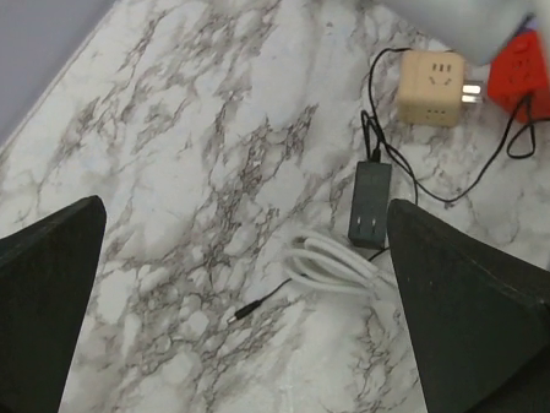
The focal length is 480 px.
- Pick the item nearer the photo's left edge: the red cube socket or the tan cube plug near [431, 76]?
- the tan cube plug
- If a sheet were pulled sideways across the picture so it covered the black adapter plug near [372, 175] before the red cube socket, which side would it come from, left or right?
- left
